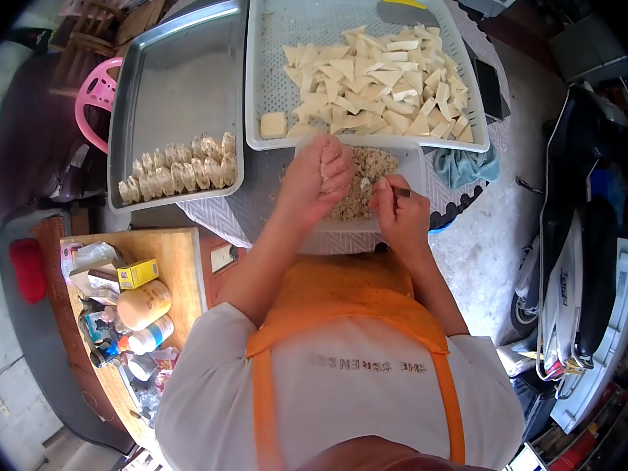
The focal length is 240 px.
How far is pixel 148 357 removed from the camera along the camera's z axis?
573mm

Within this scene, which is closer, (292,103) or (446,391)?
(446,391)

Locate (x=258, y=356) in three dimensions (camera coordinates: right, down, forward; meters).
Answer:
(-0.052, 0.113, 0.203)

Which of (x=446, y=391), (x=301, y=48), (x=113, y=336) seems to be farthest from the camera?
(x=113, y=336)

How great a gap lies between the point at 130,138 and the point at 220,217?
315 mm

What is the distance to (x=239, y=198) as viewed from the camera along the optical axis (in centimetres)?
43.4

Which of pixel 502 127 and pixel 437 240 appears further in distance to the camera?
pixel 437 240

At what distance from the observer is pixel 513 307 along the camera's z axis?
1061 mm

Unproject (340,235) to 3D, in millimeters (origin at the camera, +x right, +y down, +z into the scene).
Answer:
(49, 0, 440)

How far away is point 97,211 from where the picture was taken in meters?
1.013

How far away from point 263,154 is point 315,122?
4.40 inches

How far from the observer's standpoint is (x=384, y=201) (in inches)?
12.00

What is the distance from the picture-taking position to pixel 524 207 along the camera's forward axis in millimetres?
1027

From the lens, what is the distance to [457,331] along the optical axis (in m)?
0.334

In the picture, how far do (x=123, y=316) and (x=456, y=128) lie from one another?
2.875 feet

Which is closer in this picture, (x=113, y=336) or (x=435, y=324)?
(x=435, y=324)

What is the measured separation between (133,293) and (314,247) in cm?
46.4

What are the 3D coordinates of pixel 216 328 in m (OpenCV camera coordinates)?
(-0.125, 0.118, 0.274)

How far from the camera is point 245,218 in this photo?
44.0 cm

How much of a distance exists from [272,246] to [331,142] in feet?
0.493

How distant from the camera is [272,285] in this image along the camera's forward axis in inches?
12.93

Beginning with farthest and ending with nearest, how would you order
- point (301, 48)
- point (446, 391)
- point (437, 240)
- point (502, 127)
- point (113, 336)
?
point (437, 240), point (113, 336), point (502, 127), point (301, 48), point (446, 391)

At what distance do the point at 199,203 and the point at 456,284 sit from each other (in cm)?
125.7
